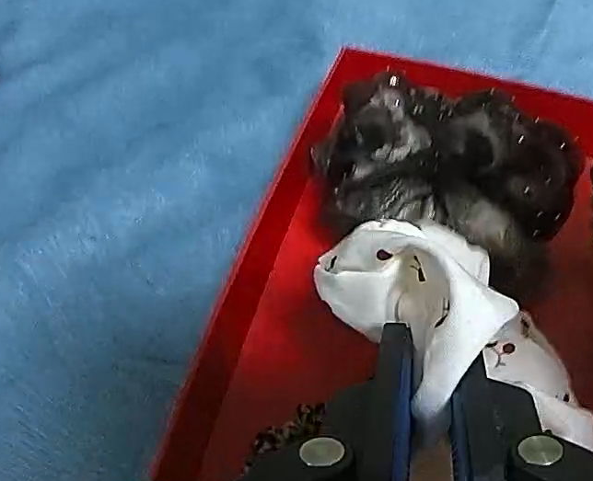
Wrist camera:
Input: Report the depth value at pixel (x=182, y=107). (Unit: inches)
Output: Approximately 11.0 inches
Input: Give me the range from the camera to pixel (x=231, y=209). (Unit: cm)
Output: Approximately 23.4 centimeters
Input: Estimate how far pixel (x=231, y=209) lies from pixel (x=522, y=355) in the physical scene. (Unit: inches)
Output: Approximately 5.7 inches
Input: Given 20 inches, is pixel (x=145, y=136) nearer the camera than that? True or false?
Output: True
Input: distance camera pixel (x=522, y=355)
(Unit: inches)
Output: Approximately 4.6 inches
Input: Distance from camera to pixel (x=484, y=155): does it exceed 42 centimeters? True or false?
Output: False
